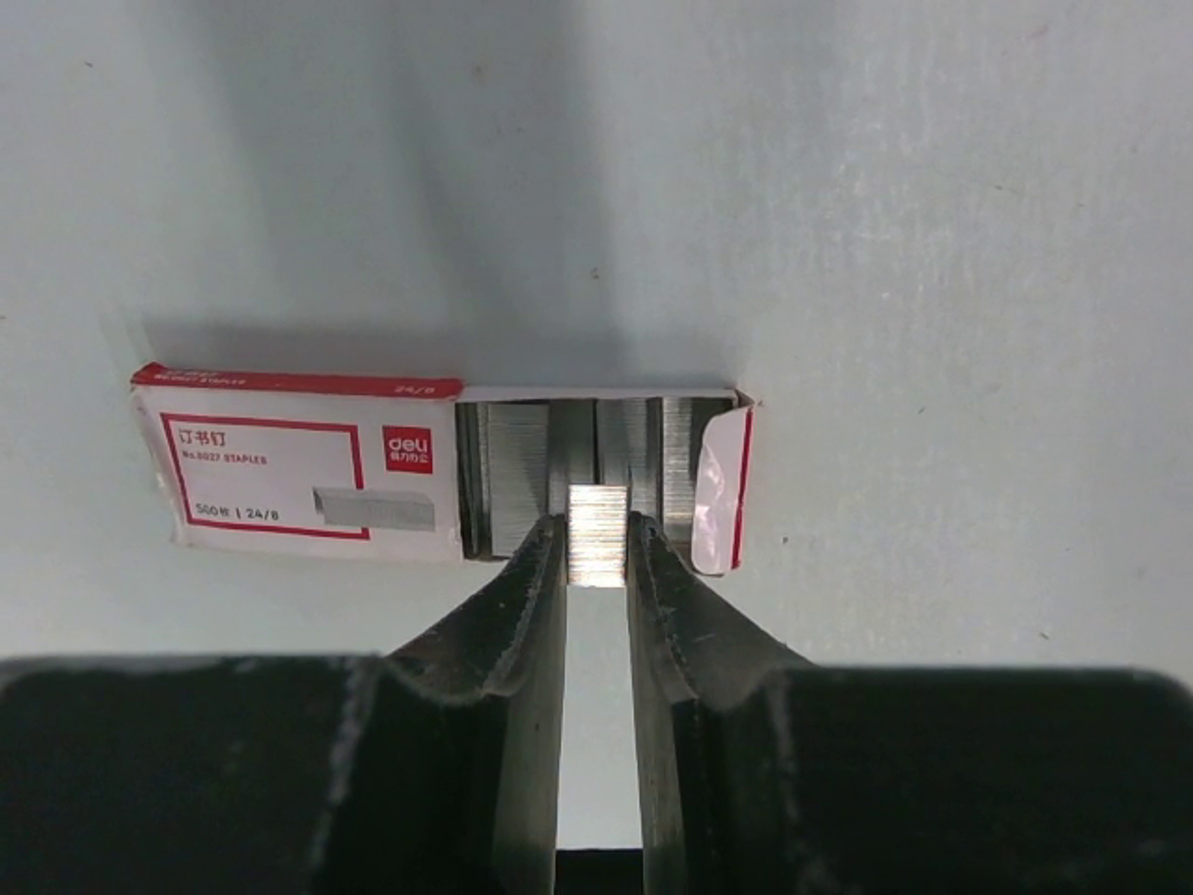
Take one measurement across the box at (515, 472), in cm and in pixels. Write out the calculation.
True span ≈ 12.6 cm
Endpoints: (154, 457), (744, 482)
Apparent span = √((744 − 154)² + (482 − 457)²) = 591 px
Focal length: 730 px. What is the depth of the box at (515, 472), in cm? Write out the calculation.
Distance = focal length × true span ÷ apparent span = 730 × 12.6 ÷ 591 = 15.6 cm
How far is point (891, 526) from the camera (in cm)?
15.8
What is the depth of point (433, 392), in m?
0.147
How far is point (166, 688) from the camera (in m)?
0.034
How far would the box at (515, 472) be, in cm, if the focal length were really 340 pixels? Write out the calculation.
Distance = focal length × true span ÷ apparent span = 340 × 12.6 ÷ 591 = 7.2 cm
